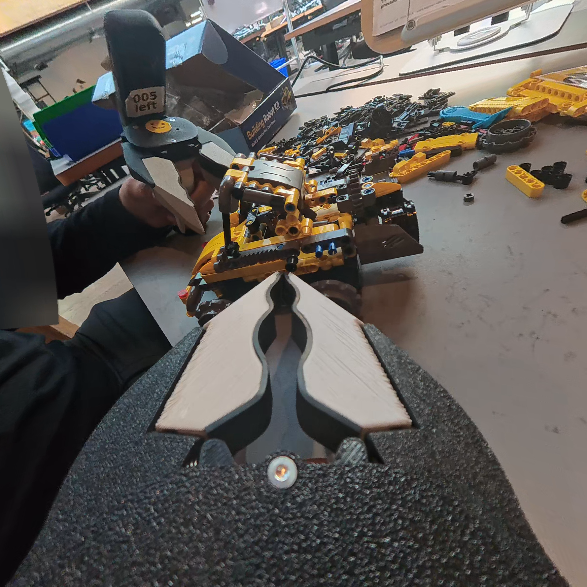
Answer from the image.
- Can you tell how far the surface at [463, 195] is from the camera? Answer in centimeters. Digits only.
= 23.4
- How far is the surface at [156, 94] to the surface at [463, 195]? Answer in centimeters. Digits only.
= 30.9
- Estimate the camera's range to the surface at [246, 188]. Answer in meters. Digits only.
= 0.156
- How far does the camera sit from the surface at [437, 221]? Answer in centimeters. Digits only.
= 22.3
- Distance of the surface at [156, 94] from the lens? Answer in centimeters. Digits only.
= 27.2
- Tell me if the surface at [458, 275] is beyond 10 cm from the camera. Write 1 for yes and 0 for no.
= 1
